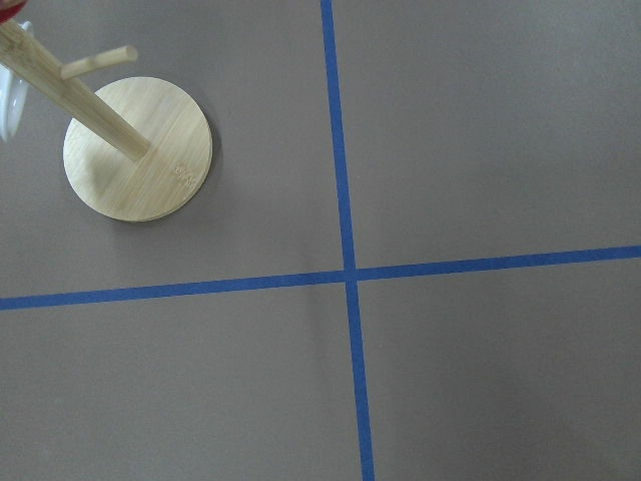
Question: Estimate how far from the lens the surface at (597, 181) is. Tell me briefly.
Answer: That's 0.398 meters.

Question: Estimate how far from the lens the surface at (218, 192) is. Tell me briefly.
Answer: That's 0.404 meters.

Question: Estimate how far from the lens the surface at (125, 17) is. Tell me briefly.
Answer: That's 0.427 meters.

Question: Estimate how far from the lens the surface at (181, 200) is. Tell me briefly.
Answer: That's 0.391 meters.

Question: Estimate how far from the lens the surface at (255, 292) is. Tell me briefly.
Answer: That's 0.393 meters.

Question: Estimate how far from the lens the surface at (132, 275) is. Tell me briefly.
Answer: That's 0.398 meters.

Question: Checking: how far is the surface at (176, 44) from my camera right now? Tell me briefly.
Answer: I'd estimate 0.422 meters.

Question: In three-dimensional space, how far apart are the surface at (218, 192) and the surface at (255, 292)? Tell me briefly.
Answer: They're about 0.092 meters apart.

